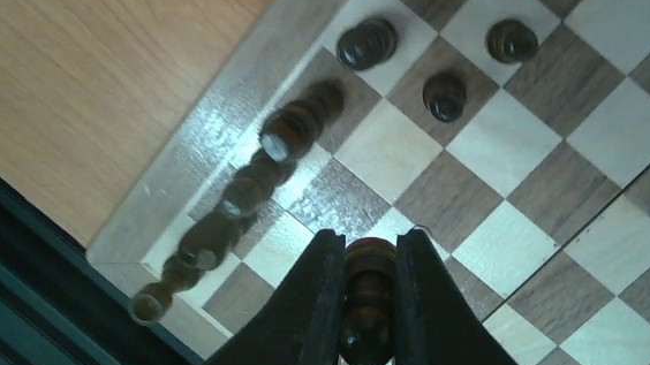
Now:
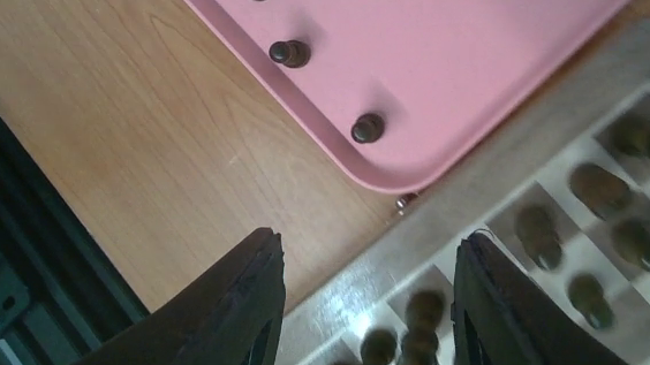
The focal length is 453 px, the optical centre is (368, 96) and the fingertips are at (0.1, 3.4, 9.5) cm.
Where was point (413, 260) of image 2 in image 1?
[297, 46]
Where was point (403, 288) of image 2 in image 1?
[291, 84]
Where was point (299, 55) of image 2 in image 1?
out of view
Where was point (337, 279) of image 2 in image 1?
[209, 93]
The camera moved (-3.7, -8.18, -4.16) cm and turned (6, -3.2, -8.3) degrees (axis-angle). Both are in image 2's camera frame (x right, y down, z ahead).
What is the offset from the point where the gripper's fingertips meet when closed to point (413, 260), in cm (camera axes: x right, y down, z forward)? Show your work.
Same point in image 1: (297, 46)
Lens distortion: small
Without the rotation = (297, 46) rotated by (-6, 3.2, 8.3) degrees = (327, 86)
Disparity in y = 86 - 260 = -174 px
Pixels from centre = 86 - 96 = -10 px
Depth = (focal length * move down - pixels from centre * move ahead) / disparity = (453 * (-8.18) - (-10) * (-4.16)) / (-174) = (-3705.54 - 41.6) / (-174) = -3747.14 / (-174) = 21.5 cm
Right of the camera = (x - centre x) * depth / focal length = (413 - 368) * 21.5 / 453 = 2.1 cm
Down from the camera = (y - centre y) * depth / focal length = (260 - 96) * 21.5 / 453 = 7.8 cm
From the fingertips = (right, down, depth) - fingertips = (2.1, 7.8, 21.5) - (0.1, 3.4, 9.5) = (2.0, 4.4, 12.0) cm
Between the fingers? no
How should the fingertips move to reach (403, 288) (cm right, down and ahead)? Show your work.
Same point in image 1: (291, 84)
Lens distortion: small
Without the rotation = (291, 84) rotated by (-6, 3.2, 8.3) degrees = (316, 122)
Disparity in y = 122 - 288 = -166 px
Pixels from centre = 122 - 96 = 26 px
Depth = (focal length * move down - pixels from centre * move ahead) / disparity = (453 * (-8.18) - 26 * (-4.16)) / (-166) = (-3705.54 - (-108.16)) / (-166) = -3597.38 / (-166) = 21.7 cm
Right of the camera = (x - centre x) * depth / focal length = (403 - 368) * 21.7 / 453 = 1.7 cm
Down from the camera = (y - centre y) * depth / focal length = (288 - 96) * 21.7 / 453 = 9.2 cm
From the fingertips = (right, down, depth) - fingertips = (1.7, 9.2, 21.7) - (0.1, 3.4, 9.5) = (1.6, 5.8, 12.2) cm
Between the fingers? no
